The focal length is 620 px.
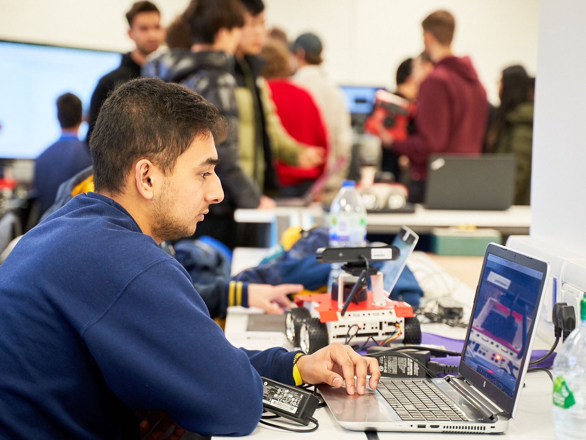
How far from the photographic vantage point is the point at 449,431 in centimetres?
105

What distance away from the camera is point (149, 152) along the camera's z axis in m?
1.10

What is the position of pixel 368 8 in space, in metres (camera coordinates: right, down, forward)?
(0.87, -2.46, 7.28)

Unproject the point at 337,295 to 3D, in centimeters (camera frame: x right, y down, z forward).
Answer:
(11, 18, 152)

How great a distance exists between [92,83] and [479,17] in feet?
15.3

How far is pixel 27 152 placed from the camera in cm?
511

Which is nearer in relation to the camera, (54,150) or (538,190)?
(538,190)

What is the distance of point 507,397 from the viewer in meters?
1.06

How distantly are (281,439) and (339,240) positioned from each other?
1305 mm

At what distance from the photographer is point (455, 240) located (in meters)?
2.86

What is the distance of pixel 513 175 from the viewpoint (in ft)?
10.9

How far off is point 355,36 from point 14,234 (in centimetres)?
492

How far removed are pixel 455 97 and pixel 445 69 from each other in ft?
0.57

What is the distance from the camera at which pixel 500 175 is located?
10.9 feet

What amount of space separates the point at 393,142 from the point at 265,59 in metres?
1.08

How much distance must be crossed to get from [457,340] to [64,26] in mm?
5619

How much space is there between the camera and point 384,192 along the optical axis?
3298 millimetres

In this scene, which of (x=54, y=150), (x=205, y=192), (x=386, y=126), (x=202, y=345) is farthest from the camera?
(x=386, y=126)

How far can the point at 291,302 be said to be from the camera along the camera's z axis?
191 centimetres

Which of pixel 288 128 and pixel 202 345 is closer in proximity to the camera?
pixel 202 345

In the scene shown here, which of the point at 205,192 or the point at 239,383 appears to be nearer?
the point at 239,383

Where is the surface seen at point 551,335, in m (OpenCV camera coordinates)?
(0.63, 0.28, 1.53)

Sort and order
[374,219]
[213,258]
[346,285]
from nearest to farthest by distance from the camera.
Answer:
[346,285] → [213,258] → [374,219]
